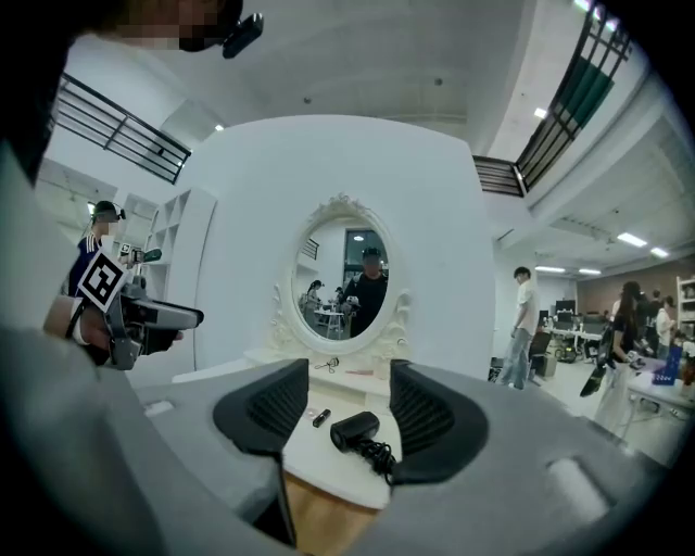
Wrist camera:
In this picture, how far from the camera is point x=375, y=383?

It's roughly 50.9 centimetres from the lens.

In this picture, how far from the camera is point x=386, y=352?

It's roughly 58.4 centimetres from the lens.

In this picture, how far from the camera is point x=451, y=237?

It's roughly 61.8 centimetres from the lens.

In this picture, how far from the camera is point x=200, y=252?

It's roughly 108.1 centimetres from the lens.

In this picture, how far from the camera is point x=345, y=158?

It's roughly 80.8 centimetres from the lens.

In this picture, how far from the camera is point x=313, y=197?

It's roughly 81.7 centimetres from the lens.

